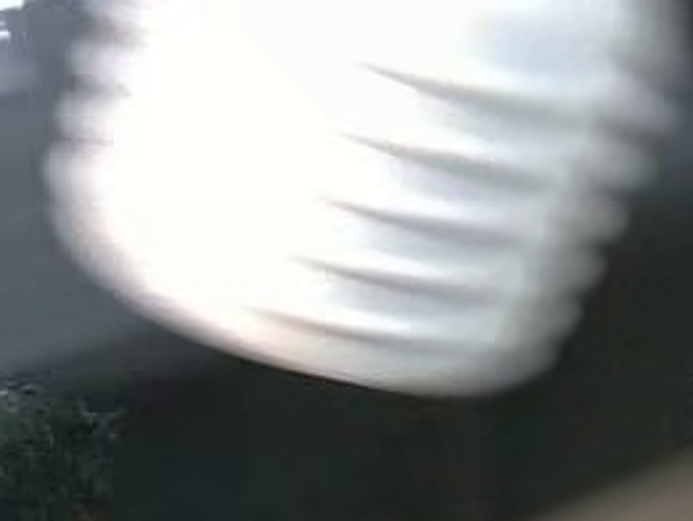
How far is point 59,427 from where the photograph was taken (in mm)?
91

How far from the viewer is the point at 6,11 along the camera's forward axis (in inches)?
11.18

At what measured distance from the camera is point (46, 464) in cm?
8.6

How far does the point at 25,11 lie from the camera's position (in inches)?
11.16
